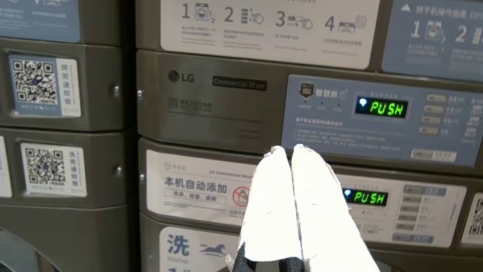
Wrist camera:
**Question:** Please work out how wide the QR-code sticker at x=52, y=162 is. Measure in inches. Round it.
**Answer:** 4

